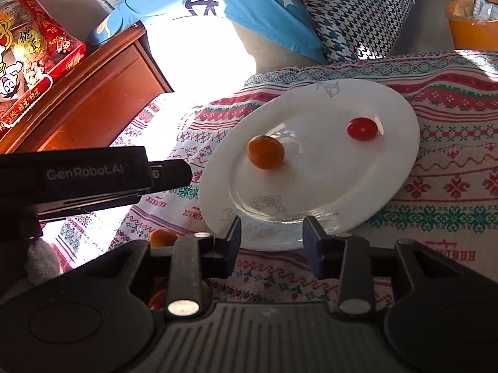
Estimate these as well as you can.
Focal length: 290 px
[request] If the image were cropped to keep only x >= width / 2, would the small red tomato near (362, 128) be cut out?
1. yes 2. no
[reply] 2
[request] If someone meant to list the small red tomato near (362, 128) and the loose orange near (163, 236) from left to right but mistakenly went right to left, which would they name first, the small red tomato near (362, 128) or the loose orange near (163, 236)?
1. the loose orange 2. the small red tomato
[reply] 2
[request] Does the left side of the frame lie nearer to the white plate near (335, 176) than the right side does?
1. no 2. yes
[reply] 1
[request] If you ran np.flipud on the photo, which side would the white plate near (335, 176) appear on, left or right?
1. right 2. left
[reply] 1
